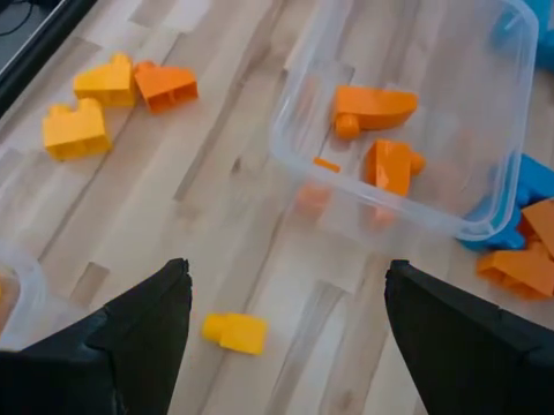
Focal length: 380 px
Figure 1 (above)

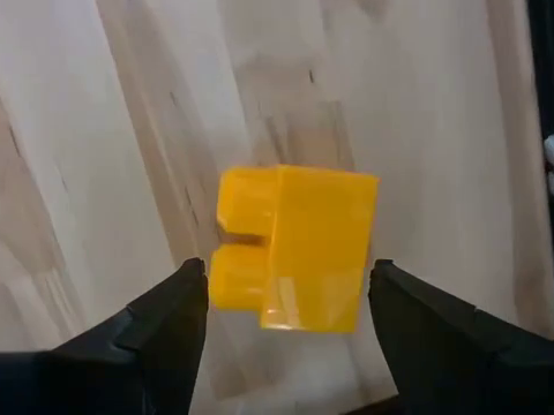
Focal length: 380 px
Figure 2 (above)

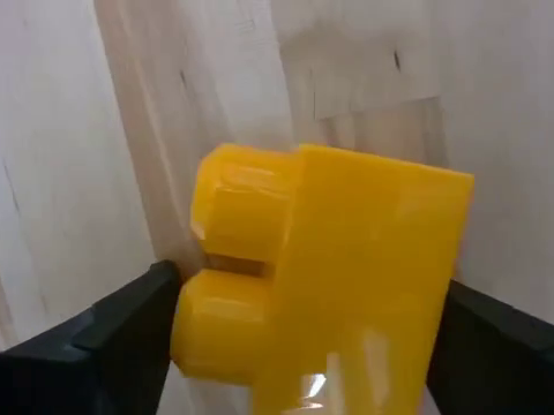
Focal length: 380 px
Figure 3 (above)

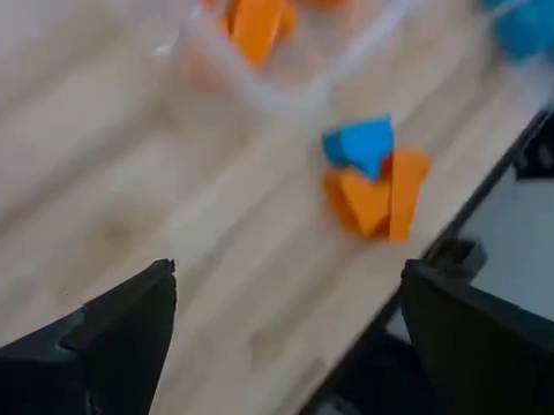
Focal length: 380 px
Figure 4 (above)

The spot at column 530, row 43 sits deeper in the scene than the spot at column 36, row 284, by 20.6 centimeters.
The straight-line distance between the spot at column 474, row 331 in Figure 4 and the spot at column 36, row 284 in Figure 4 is 29.4 centimeters.
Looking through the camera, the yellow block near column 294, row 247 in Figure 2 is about 13.8 centimeters away.
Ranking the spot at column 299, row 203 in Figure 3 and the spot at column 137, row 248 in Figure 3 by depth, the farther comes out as the spot at column 137, row 248 in Figure 3.
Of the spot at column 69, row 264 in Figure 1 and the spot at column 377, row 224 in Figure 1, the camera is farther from the spot at column 377, row 224 in Figure 1.
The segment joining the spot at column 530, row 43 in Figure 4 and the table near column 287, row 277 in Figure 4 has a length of 41.8 centimeters.
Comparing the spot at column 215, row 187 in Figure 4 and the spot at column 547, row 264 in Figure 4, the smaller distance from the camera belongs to the spot at column 215, row 187 in Figure 4.
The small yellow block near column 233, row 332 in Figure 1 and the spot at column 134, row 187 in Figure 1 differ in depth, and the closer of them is the small yellow block near column 233, row 332 in Figure 1.
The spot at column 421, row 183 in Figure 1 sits 44.8 centimeters from the camera.
